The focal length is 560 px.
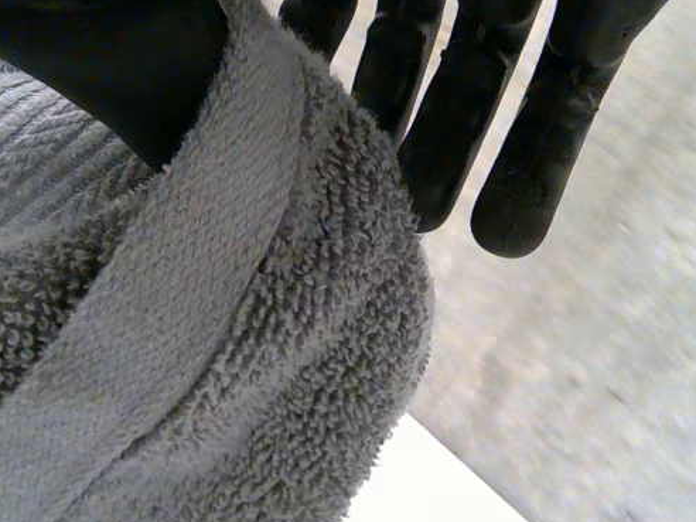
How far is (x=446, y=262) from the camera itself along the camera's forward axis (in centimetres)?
67.5

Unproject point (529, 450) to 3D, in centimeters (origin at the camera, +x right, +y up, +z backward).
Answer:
(19.8, -20.6, -61.7)

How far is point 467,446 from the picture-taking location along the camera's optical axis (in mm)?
653

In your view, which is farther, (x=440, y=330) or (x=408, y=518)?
(x=440, y=330)

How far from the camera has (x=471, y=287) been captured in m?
0.658

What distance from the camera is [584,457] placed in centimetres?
58.9

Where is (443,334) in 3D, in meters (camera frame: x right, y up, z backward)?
(0.114, -0.087, -0.672)

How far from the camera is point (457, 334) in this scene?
0.664 meters

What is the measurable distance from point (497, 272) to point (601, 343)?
0.429ft

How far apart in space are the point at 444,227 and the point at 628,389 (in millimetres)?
262

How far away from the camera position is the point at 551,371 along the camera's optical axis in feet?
1.999

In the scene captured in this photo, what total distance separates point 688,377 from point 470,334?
21.8 cm

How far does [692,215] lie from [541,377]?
8.75 inches

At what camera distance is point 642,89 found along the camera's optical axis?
1.872ft

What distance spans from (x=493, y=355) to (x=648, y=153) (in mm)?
269

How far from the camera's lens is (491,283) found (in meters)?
0.645

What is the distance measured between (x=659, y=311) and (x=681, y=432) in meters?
0.115

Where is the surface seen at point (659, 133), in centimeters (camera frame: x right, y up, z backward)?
(31.4, 12.9, -56.2)

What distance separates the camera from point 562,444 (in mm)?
601

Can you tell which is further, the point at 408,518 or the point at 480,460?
the point at 480,460
